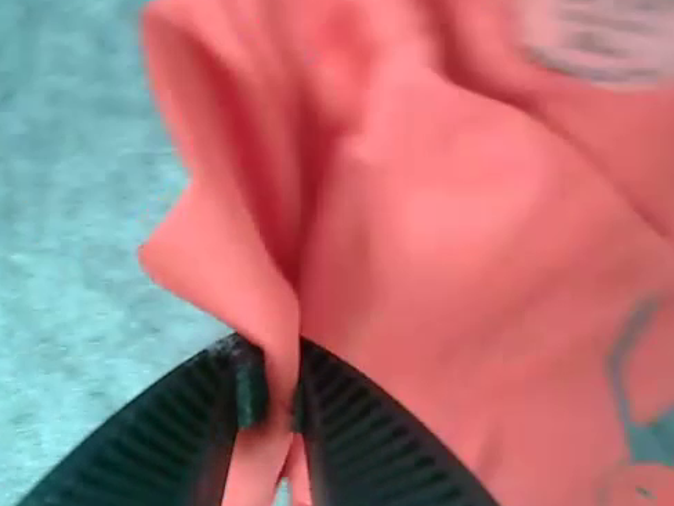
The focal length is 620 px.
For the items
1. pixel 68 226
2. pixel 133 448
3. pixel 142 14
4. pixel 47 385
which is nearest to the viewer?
pixel 133 448

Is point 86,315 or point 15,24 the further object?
point 86,315

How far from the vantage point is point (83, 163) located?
0.148m

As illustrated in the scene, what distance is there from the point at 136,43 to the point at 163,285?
0.192 feet

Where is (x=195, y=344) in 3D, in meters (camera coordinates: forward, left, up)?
(0.173, 0.040, -0.026)

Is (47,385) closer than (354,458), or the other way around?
(354,458)

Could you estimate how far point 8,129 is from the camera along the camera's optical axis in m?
0.144

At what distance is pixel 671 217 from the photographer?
14.4 centimetres

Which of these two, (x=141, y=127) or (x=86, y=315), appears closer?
(x=141, y=127)

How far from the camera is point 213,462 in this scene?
0.325ft

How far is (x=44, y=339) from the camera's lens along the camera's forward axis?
0.563 feet

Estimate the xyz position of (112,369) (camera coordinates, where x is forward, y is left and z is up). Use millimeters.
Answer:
(177, 64, -33)

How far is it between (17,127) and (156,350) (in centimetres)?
6.8

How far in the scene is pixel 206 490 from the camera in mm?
93

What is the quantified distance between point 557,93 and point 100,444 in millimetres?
111

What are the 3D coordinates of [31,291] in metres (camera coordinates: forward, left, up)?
(0.164, 0.082, -0.010)

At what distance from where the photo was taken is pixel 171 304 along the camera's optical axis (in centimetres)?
16.7

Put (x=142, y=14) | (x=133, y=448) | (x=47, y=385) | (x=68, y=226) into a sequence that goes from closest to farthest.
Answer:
(x=133, y=448)
(x=142, y=14)
(x=68, y=226)
(x=47, y=385)

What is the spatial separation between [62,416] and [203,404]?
3.94 inches

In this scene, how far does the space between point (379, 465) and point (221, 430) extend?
0.093ft

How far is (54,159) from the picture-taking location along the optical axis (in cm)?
14.8

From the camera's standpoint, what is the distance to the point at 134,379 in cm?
17.8
